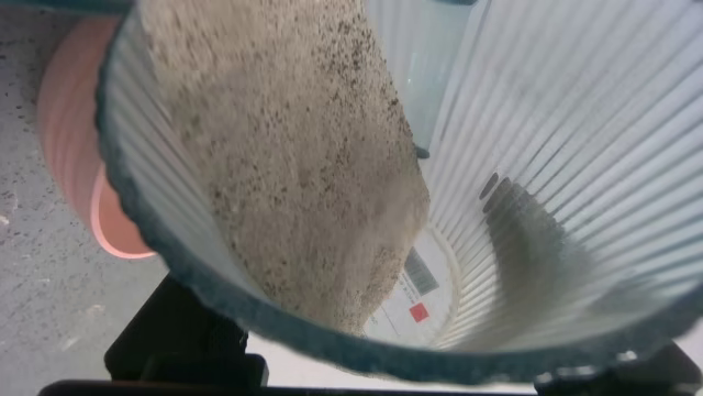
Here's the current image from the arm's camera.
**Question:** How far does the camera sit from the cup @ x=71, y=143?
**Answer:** 13.0 centimetres

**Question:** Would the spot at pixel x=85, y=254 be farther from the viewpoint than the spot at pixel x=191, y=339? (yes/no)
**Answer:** yes

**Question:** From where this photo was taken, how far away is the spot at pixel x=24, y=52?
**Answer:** 14.9 centimetres

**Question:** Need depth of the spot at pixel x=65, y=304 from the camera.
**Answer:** 29.6 centimetres

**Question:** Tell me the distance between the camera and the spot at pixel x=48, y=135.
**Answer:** 13.8 centimetres

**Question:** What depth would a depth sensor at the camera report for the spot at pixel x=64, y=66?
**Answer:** 13.5 centimetres

